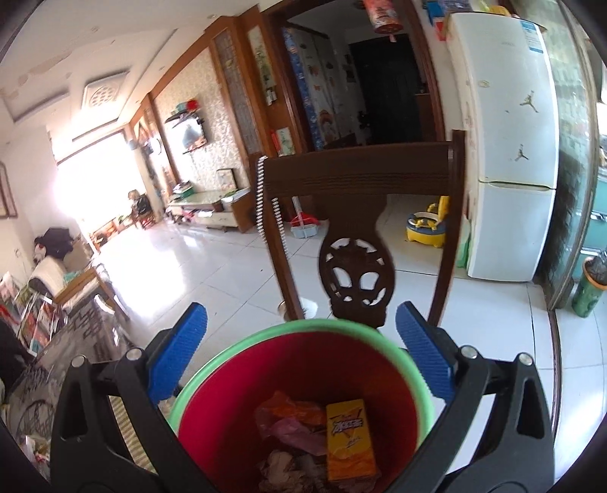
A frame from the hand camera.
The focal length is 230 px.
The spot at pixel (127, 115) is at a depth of 3.2 metres.
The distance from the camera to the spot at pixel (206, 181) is 3.1 metres.
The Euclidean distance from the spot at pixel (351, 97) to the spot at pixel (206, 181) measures 2.4 metres.
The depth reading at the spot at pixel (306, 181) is 0.4 metres.
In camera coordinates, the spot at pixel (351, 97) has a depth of 2.8 metres.
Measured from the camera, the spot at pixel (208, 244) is 2.5 metres away.
